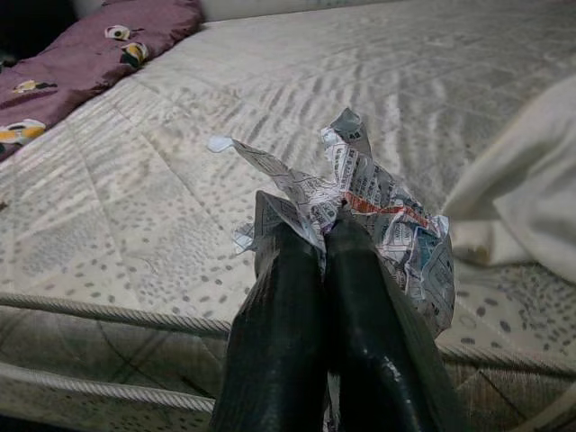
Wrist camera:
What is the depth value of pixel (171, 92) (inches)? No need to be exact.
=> 31in
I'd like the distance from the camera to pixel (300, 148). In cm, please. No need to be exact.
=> 49cm
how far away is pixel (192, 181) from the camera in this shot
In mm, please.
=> 463mm
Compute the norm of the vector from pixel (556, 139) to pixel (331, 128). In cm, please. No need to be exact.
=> 22cm
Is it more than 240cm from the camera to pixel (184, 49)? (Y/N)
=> N
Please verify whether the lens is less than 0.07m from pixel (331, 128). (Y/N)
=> N
